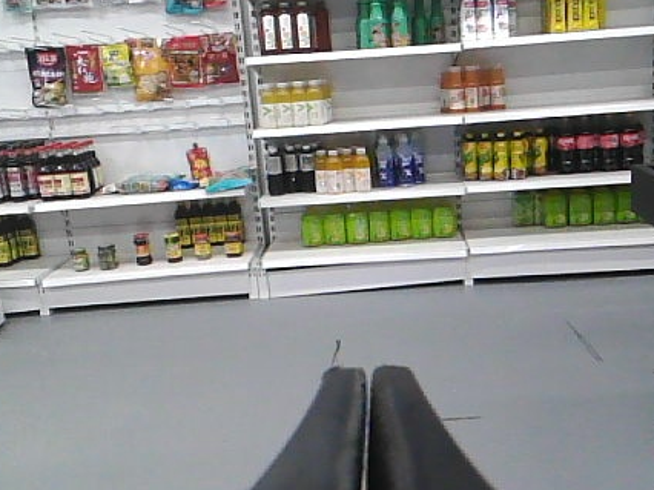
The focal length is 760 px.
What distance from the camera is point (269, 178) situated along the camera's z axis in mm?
3386

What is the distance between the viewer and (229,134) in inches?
139.59

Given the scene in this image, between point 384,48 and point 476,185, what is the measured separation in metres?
0.699

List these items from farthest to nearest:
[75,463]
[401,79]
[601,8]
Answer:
[401,79]
[601,8]
[75,463]

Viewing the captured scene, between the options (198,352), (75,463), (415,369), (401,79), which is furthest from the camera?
(401,79)

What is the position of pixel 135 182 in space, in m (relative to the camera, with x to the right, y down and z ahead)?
(-0.843, -0.279, 3.413)

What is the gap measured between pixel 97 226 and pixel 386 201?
54.47 inches

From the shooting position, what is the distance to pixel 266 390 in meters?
2.416

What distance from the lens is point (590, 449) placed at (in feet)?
6.132

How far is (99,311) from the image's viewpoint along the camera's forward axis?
335.3 cm

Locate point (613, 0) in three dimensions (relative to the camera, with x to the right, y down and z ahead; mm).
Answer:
(1244, -1063, 3246)

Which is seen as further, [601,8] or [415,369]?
[601,8]

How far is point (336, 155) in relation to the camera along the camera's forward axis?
3258mm

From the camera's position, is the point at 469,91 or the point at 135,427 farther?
the point at 469,91

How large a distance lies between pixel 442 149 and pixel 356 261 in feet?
2.279

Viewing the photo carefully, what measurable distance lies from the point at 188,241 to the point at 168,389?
3.669ft

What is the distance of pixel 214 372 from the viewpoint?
2.586 meters

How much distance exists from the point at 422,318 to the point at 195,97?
58.26 inches

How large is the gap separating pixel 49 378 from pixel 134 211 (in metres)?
1.155

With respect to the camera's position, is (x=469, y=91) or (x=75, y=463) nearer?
(x=75, y=463)

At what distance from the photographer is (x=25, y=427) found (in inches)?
92.03

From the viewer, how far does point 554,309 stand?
2.741 meters

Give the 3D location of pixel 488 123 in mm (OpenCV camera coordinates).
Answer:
(724, -544, 3363)
